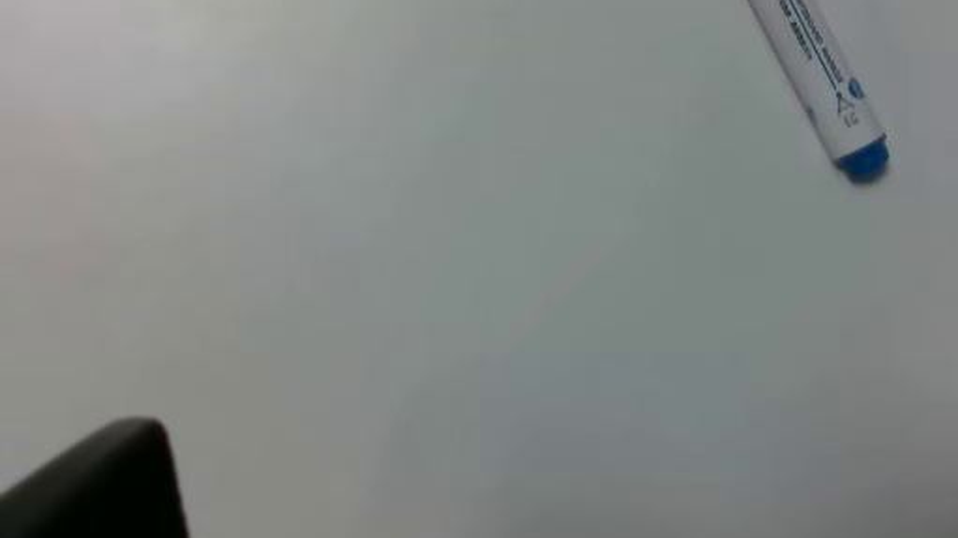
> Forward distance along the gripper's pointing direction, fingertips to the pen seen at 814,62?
199mm
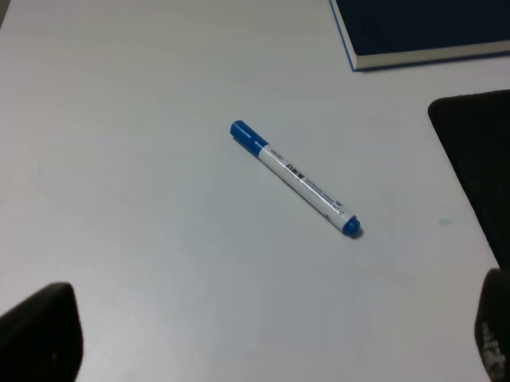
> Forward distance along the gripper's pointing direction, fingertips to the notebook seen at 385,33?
397mm
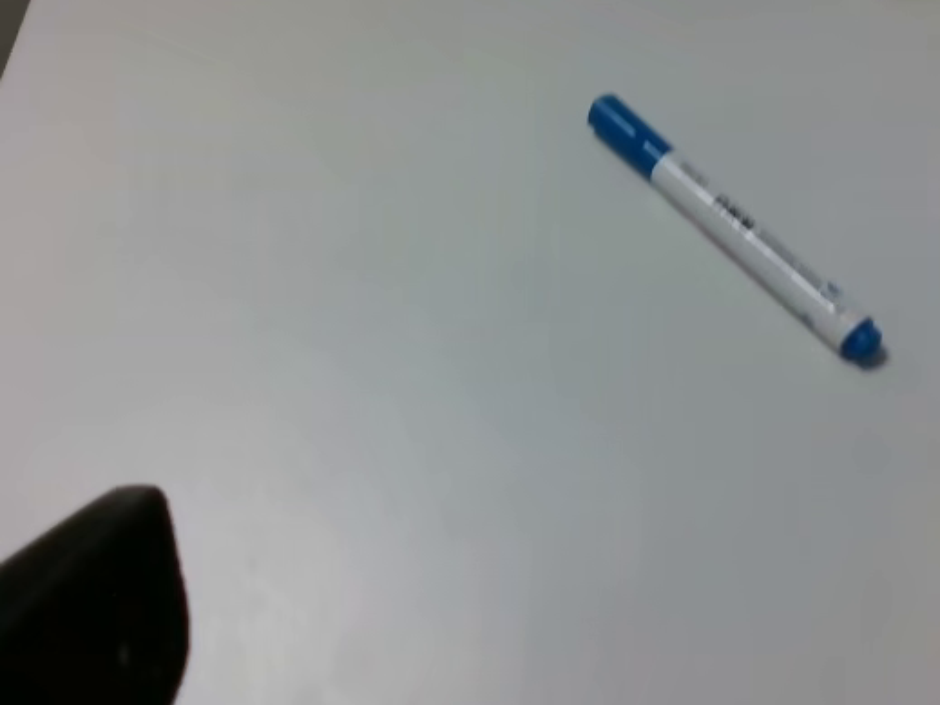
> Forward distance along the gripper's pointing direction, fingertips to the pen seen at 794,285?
240mm
